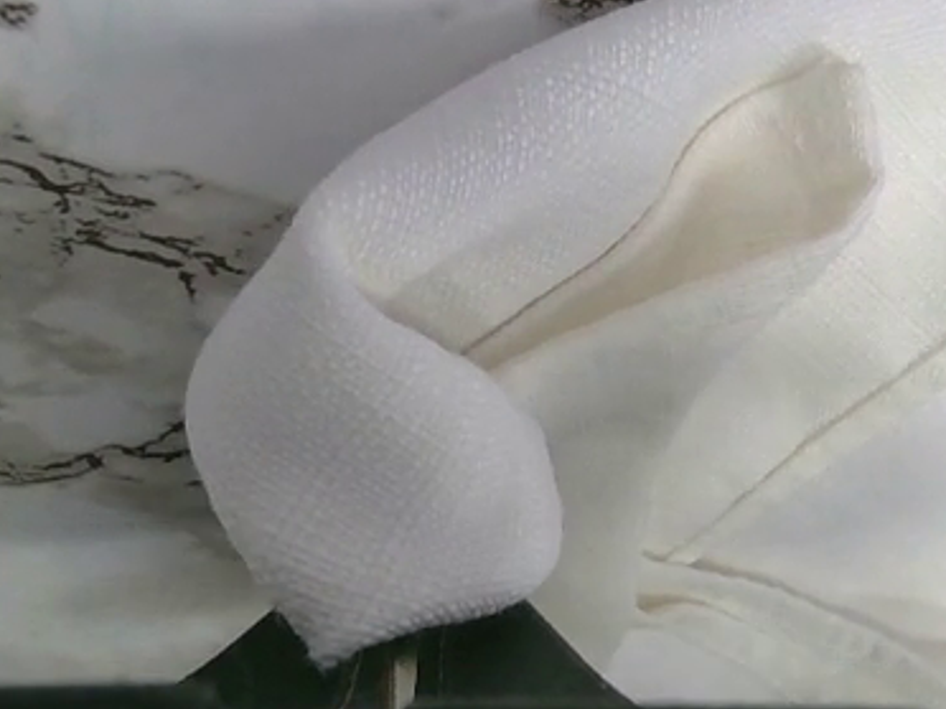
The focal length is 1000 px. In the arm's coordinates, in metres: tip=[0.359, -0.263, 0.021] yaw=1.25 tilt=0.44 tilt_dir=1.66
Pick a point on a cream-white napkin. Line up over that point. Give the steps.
Cream-white napkin: pixel (921, 252)
Going straight down, the gripper lands at: (413, 496)
Offset right in the picture ≈ 0.090 m
Offset up in the picture ≈ 0.022 m
Picture right, in the arm's axes = (cos(yaw), sin(yaw)) = (cos(1.25), sin(1.25)) = (0.315, 0.949)
Picture up, in the arm's axes = (-sin(yaw), cos(yaw)) = (-0.949, 0.315)
Move = offset right × picture right + offset up × picture up = 0.090 × (0.315, 0.949) + 0.022 × (-0.949, 0.315) = (0.007, 0.092) m
New position = tip + move = (0.359, -0.263) + (0.007, 0.092) = (0.366, -0.171) m
Distance to move = √(0.007² + 0.092²) = 0.092 m
Lined up to begin with (within 0.02 m)? 0.092 ≥ 0.02, so no
